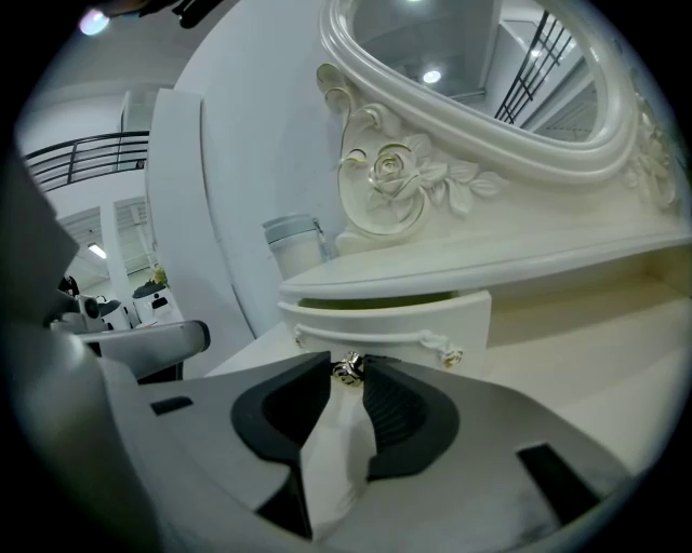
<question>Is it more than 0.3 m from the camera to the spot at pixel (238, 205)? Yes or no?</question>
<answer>yes</answer>
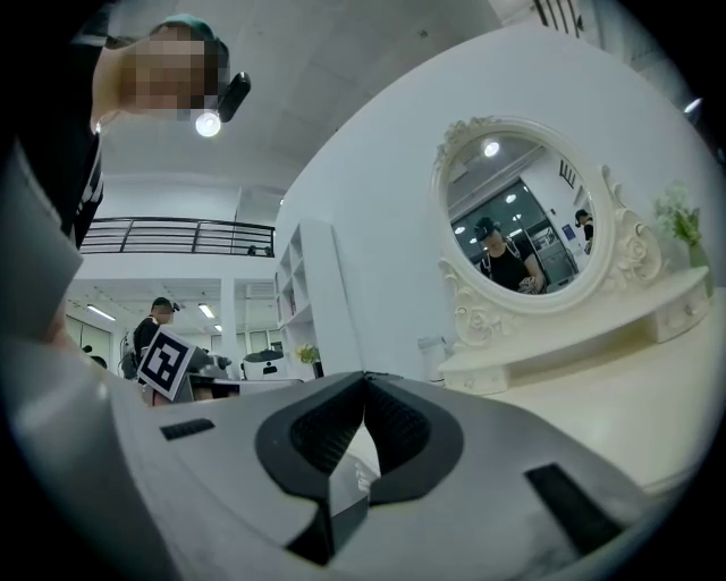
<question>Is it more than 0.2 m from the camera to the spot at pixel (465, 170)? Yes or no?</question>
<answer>yes</answer>
